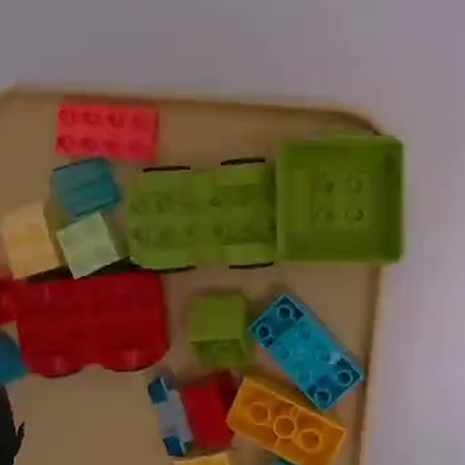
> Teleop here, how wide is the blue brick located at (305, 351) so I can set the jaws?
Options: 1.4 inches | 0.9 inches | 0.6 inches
1.4 inches
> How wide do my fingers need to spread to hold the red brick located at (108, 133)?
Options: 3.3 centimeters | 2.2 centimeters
3.3 centimeters
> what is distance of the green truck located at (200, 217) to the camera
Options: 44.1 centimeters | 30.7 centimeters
30.7 centimeters
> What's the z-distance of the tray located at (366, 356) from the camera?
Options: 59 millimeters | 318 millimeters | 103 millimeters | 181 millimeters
318 millimeters
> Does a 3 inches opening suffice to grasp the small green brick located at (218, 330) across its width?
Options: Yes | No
Yes
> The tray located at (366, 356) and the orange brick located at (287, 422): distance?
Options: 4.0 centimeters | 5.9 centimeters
5.9 centimeters
